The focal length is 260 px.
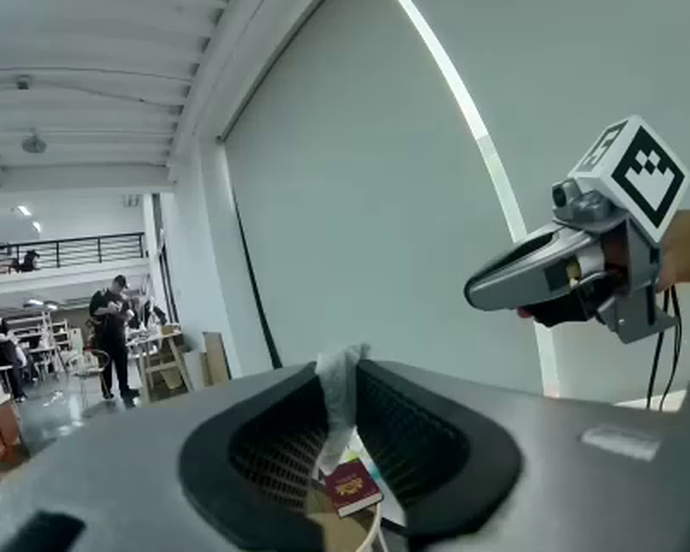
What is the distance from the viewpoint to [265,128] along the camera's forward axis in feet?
4.84

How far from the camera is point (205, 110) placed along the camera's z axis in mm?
1627

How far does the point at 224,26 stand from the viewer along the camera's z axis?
106.6cm

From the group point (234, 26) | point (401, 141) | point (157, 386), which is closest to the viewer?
point (401, 141)

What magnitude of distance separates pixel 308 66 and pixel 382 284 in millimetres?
1200

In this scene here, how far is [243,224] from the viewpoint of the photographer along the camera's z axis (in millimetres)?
1914

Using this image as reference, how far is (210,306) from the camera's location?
6.859 ft

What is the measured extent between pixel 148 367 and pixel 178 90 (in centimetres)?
273.2

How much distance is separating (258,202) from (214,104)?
88.8cm

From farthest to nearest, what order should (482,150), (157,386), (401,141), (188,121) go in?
(157,386) → (188,121) → (401,141) → (482,150)

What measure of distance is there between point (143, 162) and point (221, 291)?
1917mm

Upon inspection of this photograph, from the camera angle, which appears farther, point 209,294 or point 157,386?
point 157,386

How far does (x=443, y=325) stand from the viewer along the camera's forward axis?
3.025ft

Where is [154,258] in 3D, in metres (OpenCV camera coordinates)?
(-4.672, -0.307, 5.485)

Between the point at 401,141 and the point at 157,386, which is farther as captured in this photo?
the point at 157,386

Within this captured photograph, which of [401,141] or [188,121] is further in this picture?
[188,121]

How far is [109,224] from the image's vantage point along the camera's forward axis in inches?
208.21

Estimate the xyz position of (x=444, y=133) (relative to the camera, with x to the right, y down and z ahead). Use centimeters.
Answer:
(33.6, -46.3, 75.3)

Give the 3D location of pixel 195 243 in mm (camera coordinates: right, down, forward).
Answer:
(-1373, -274, 2163)

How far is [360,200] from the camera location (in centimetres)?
107.2

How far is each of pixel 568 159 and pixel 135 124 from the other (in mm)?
2895

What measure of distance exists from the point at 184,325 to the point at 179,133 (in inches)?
97.33

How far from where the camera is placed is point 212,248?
1.81 metres
